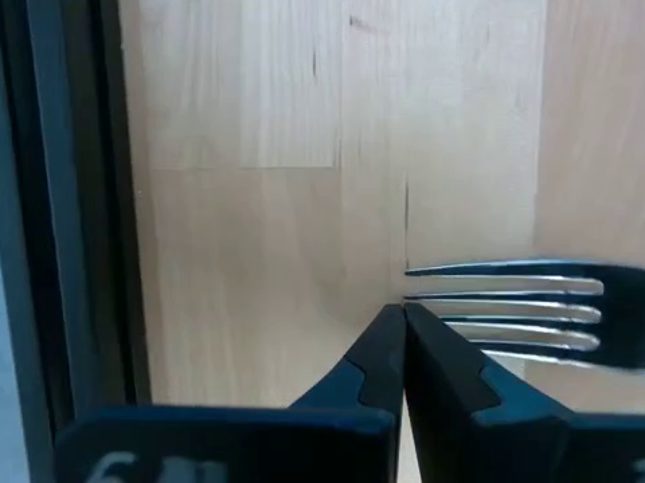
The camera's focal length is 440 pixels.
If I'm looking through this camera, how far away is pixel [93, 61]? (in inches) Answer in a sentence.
The camera is separated from pixel [93, 61] by 3.9 in.
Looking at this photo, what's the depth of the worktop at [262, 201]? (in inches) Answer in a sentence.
The depth at the worktop at [262, 201] is 4.3 in.
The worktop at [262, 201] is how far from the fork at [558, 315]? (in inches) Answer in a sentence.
As the crow flies, the fork at [558, 315] to the worktop at [262, 201] is 3.1 in.
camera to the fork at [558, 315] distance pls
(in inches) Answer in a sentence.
From the lens, the fork at [558, 315] is about 4.0 in away.
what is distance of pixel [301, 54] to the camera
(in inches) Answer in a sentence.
Measured from the camera, pixel [301, 54] is 4.0 in away.
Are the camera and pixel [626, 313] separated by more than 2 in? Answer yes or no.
Yes
